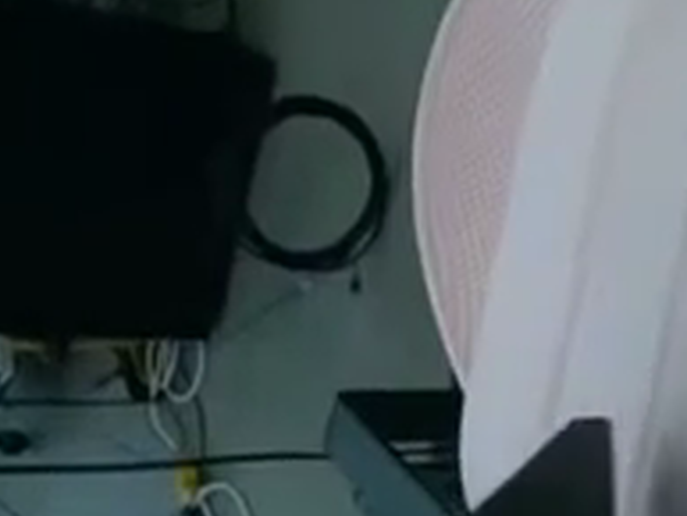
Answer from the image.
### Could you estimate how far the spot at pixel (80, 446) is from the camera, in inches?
107.7 in

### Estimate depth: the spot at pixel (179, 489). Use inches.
92.8 in

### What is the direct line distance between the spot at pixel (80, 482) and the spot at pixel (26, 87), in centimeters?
99.4 cm

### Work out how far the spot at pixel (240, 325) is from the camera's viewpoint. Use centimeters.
226.1 cm

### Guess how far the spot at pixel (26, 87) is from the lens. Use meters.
2.104 m

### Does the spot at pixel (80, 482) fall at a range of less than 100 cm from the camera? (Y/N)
N

